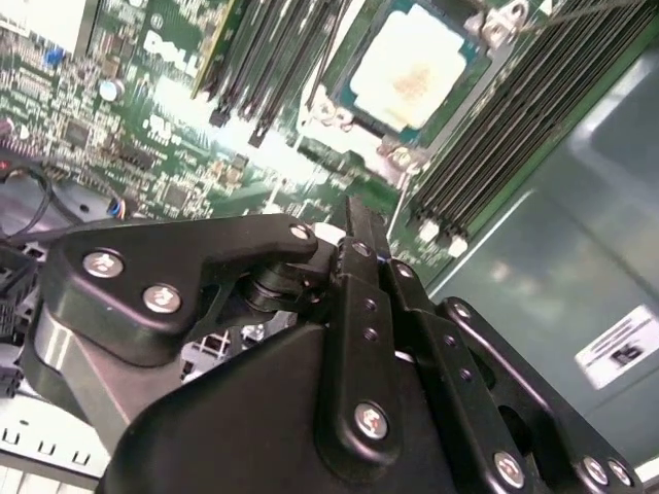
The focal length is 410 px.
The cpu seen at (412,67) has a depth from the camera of nineteen centimetres.
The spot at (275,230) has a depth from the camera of eleven centimetres.
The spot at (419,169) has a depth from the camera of twenty-two centimetres.
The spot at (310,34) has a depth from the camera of nineteen centimetres.
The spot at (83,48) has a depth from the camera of nineteen centimetres.
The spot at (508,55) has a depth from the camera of nineteen centimetres.
